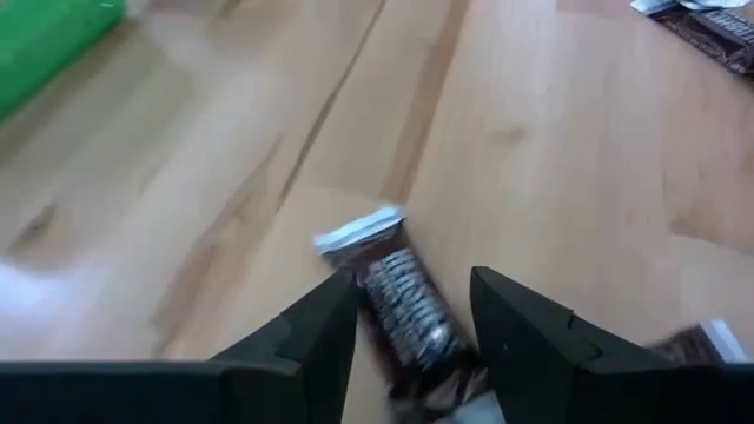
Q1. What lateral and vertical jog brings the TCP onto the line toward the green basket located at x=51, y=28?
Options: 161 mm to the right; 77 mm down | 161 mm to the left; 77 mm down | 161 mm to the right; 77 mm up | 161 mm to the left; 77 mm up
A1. 161 mm to the left; 77 mm up

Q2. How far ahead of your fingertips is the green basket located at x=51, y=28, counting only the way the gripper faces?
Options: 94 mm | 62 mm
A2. 94 mm

